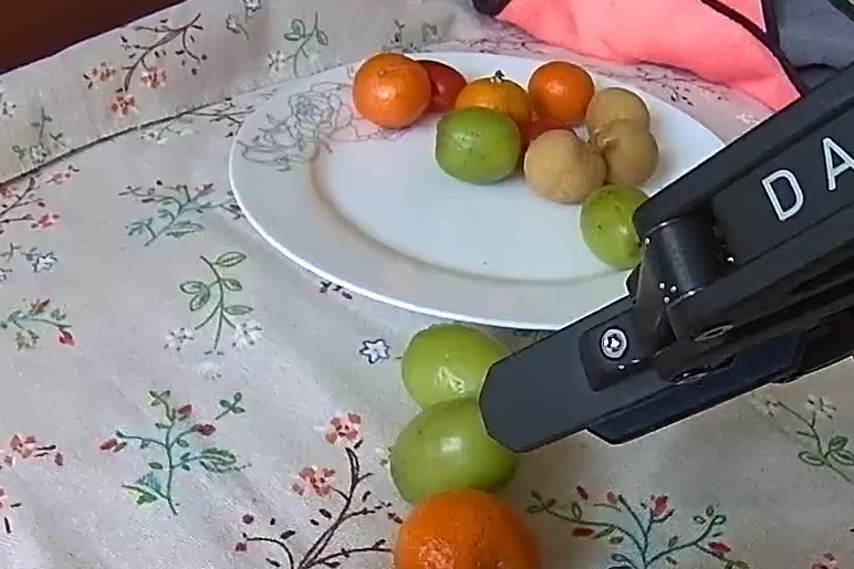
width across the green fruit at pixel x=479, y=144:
3.2 cm
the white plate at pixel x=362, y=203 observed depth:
29.3 cm
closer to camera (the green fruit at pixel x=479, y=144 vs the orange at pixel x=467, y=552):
the orange
